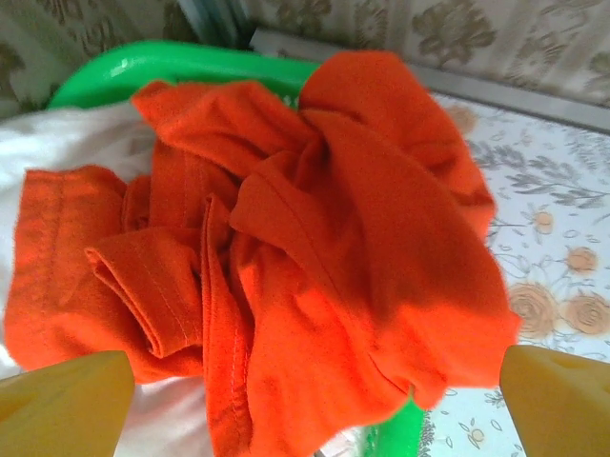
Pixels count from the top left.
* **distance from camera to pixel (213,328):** 152 millimetres
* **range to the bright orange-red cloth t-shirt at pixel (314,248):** 140 millimetres
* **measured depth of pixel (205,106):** 201 millimetres
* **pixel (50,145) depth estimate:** 195 millimetres
